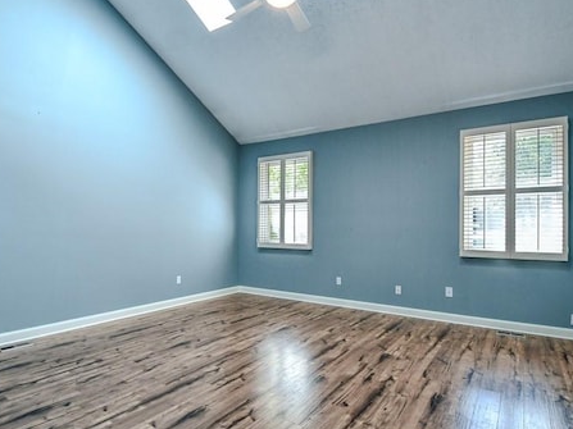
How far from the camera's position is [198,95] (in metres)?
5.44

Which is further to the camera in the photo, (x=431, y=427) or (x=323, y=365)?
(x=323, y=365)

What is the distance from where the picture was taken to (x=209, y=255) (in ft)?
18.4

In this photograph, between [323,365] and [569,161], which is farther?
[569,161]

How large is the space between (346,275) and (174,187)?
2.92 metres

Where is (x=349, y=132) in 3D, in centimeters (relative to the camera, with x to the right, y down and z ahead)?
(94, -125, 531)

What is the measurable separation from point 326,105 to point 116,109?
2.86m

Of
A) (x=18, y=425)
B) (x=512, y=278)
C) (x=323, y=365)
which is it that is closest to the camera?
(x=18, y=425)

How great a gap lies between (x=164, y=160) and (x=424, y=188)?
3659 millimetres

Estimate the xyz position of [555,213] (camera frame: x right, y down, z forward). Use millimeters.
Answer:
(2933, -5, 3907)

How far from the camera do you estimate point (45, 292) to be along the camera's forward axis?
3544 millimetres

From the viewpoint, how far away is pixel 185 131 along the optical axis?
5.26 meters

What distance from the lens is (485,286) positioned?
4226mm

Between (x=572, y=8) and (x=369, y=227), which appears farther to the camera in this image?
(x=369, y=227)

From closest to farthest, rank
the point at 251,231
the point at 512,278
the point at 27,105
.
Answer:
the point at 27,105 < the point at 512,278 < the point at 251,231

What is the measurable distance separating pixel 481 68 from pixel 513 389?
3249 mm

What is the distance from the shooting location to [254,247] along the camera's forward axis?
609 cm

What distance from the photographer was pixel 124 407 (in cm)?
212

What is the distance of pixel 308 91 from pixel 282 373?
3692mm

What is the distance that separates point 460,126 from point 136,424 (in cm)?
464

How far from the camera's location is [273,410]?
214 cm

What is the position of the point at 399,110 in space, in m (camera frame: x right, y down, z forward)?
(1.51, -1.40, 4.76)

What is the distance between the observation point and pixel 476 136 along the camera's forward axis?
4.37m
